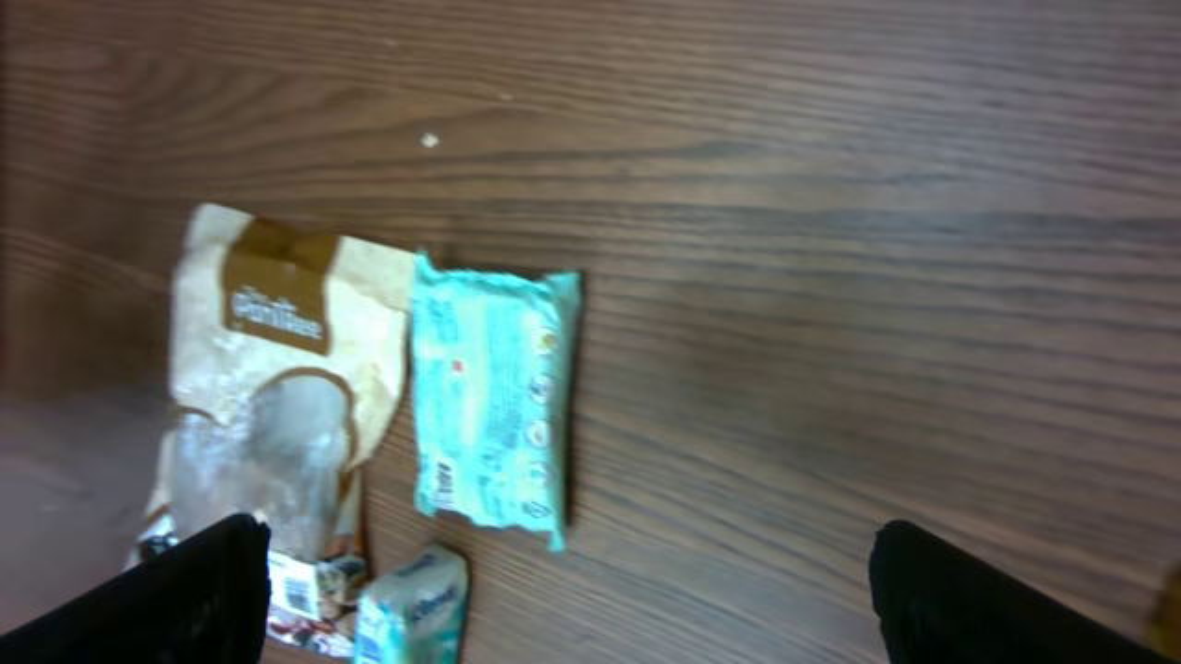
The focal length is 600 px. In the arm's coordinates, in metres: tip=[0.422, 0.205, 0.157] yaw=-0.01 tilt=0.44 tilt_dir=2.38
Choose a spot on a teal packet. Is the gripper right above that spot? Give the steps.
Teal packet: pixel (493, 320)
Where the gripper would land: (714, 365)
Gap right in the picture: about -0.087 m
Gap up in the picture: about 0.017 m
Picture right, in the arm's axes = (cos(yaw), sin(yaw)) = (cos(-0.01), sin(-0.01)) = (1.000, -0.010)
Picture up, in the arm's axes = (-sin(yaw), cos(yaw)) = (0.010, 1.000)
Move = gap right * picture right + gap up * picture up = -0.087 * (1.000, -0.010) + 0.017 * (0.010, 1.000) = (-0.087, 0.018) m
Target = tip + move = (0.422, 0.205) + (-0.087, 0.018) = (0.335, 0.223) m
Length of the move = sqrt((-0.087)^2 + 0.018^2) = 0.089 m
Lined up (within 0.02 m)? 0.089 >= 0.02, so no
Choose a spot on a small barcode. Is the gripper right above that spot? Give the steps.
Small barcode: pixel (298, 587)
Where the gripper would land: (714, 365)
Gap right in the picture: about -0.202 m
Gap up in the picture: about -0.126 m
Picture right, in the arm's axes = (cos(yaw), sin(yaw)) = (cos(-0.01), sin(-0.01)) = (1.000, -0.010)
Picture up, in the arm's axes = (-sin(yaw), cos(yaw)) = (0.010, 1.000)
Move = gap right * picture right + gap up * picture up = -0.202 * (1.000, -0.010) + (-0.126) * (0.010, 1.000) = (-0.203, -0.124) m
Target = tip + move = (0.422, 0.205) + (-0.203, -0.124) = (0.219, 0.081) m
Length of the move = sqrt((-0.203)^2 + (-0.124)^2) = 0.238 m
Lined up (within 0.02 m)? 0.238 >= 0.02, so no
